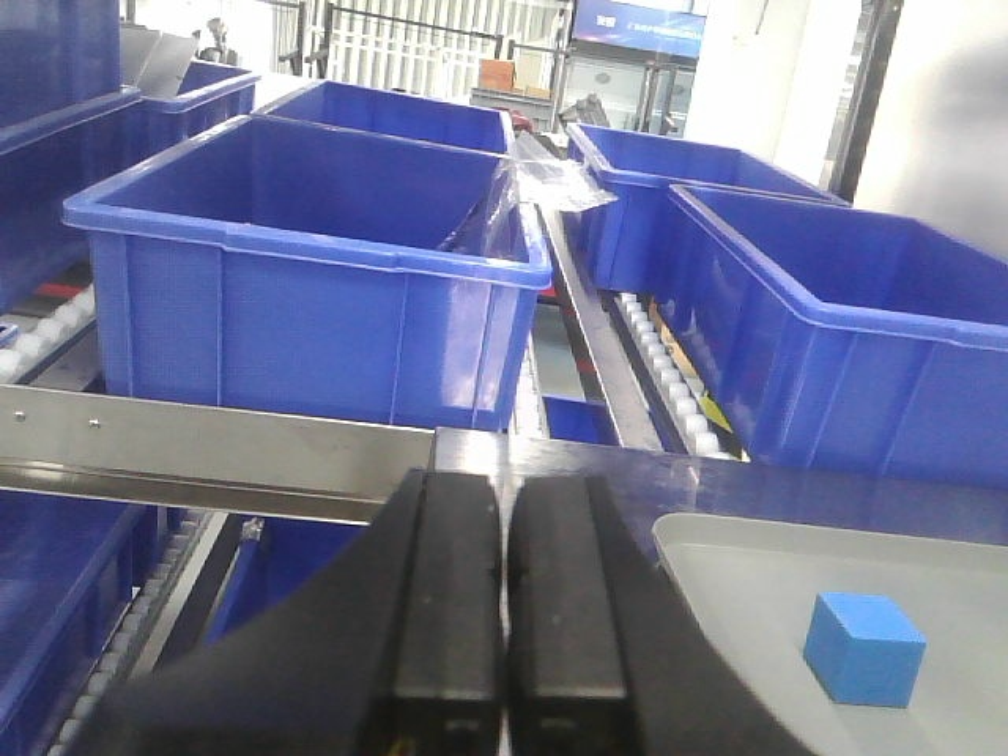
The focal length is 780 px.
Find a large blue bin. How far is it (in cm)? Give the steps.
Location: (271, 276)
Edge pixels: (92, 245), (535, 292)
Span in the image = √((535 − 92)² + (292 − 245)²) = 445 px
Actual span ≈ 32.4 cm
Distance from the camera = focal length × actual span ÷ span in the image = 780 × 32.4 ÷ 445 = 56.8 cm
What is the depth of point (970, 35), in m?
1.191
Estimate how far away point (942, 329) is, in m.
0.604
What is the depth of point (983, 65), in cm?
116.7
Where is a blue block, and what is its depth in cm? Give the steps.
Location: (862, 644)
Edge pixels: (860, 703), (869, 596)
Span in the image = √((869 − 860)² + (703 − 596)²) = 107 px
Actual span ≈ 4.8 cm
Distance from the camera = focal length × actual span ÷ span in the image = 780 × 4.8 ÷ 107 = 35.0 cm
